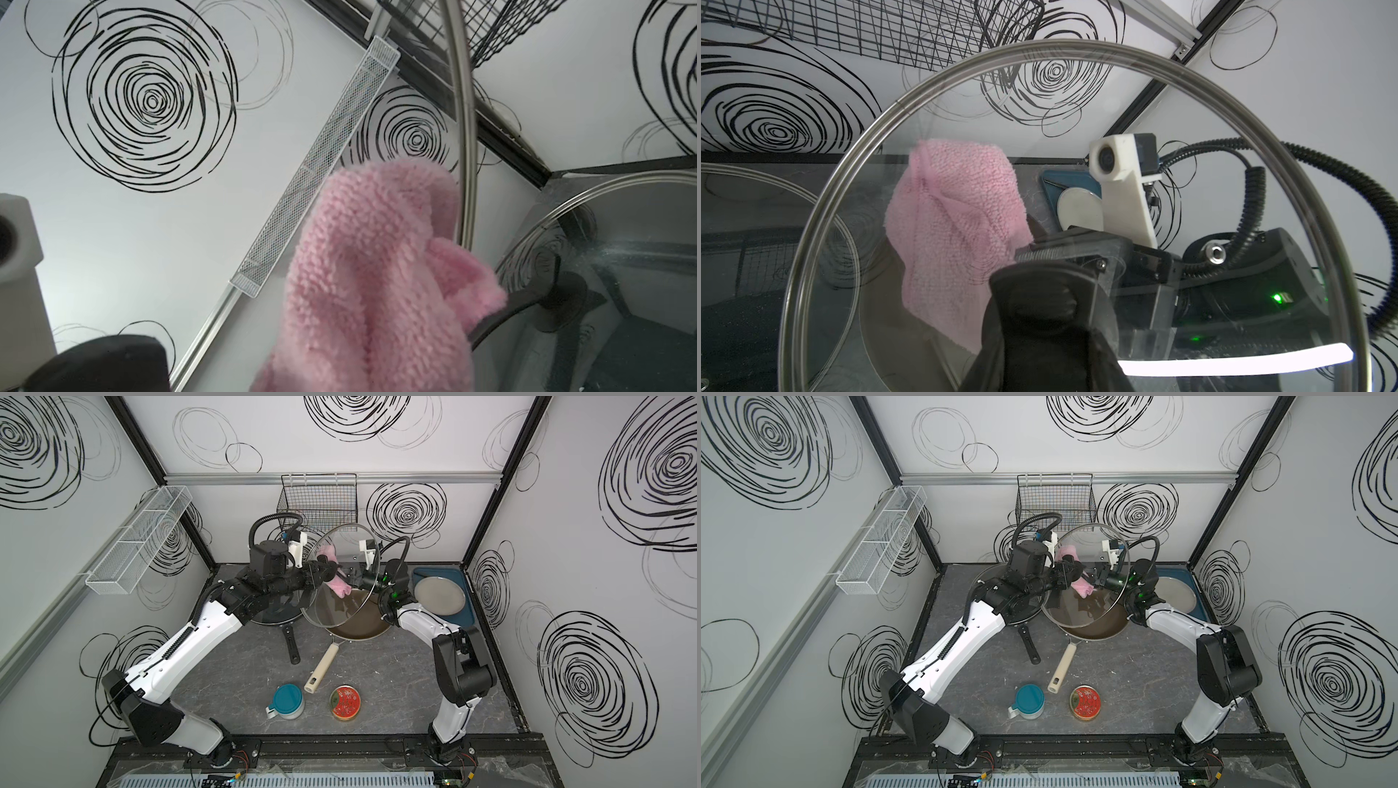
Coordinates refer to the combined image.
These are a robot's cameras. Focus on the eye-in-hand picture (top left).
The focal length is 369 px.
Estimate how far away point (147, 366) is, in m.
0.112
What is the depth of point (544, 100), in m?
0.591
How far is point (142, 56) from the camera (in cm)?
65.1
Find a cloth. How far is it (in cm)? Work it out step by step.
Location: (368, 334)
Opposite edges: (269, 357), (472, 377)
Apparent span = √((472 − 269)² + (377 − 357)²) = 204 px
True span ≈ 4.9 cm
Depth = focal length × true span / apparent span = 369 × 4.9 / 204 = 8.9 cm
